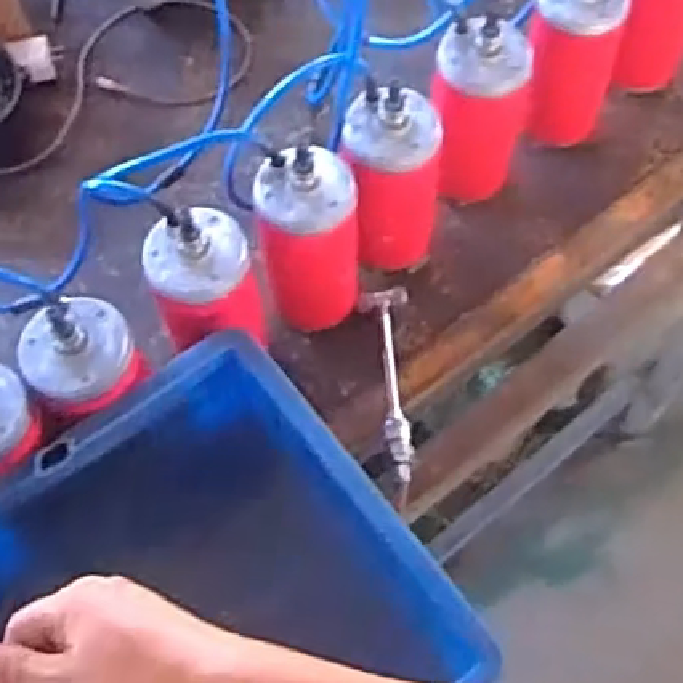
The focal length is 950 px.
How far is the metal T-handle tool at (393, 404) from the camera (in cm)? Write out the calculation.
Edges: (385, 288), (397, 508)
True size across the view ≈ 18.6 cm
Size in pixels = √((397 − 385)² + (508 − 288)²) = 220 px
Depth = focal length × true size ÷ size in pixels = 950 × 18.6 ÷ 220 = 80.3 cm
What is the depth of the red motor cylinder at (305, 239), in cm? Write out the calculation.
Edges: (301, 145), (311, 333)
True size across the view ≈ 15.4 cm
Size in pixels = √((311 − 301)² + (333 − 145)²) = 188 px
Depth = focal length × true size ÷ size in pixels = 950 × 15.4 ÷ 188 = 77.8 cm
